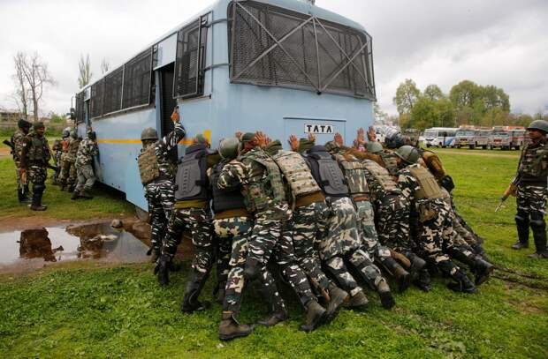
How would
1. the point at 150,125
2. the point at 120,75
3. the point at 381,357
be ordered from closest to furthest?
the point at 381,357
the point at 150,125
the point at 120,75

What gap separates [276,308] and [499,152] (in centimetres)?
3495

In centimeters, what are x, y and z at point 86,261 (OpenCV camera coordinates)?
(-284, 124, 562)

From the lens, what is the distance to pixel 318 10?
5.61 metres

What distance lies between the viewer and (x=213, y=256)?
161 inches

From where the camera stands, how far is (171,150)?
5.38 metres

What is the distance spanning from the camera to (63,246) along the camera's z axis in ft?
20.8

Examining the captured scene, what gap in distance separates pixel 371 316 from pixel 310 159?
6.01ft

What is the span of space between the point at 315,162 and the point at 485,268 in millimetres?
2392

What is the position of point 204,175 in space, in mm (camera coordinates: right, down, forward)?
(-763, -49, 4086)

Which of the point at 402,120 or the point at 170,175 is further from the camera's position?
the point at 402,120

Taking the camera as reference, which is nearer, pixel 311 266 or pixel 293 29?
pixel 311 266

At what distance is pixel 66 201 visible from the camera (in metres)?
10.3

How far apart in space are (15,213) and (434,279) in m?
9.16

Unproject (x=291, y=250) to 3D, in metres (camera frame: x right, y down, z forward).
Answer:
(0.18, 0.73, 3.84)

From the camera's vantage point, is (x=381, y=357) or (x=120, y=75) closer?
(x=381, y=357)

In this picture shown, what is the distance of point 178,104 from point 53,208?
6.00 metres

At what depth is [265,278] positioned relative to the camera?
3686mm

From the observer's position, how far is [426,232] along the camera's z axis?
4.60 m

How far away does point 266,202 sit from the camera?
3.62 meters

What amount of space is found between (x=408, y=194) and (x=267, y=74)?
2418 mm

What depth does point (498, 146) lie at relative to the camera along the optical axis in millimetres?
36562

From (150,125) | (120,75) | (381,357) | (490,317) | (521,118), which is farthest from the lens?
(521,118)
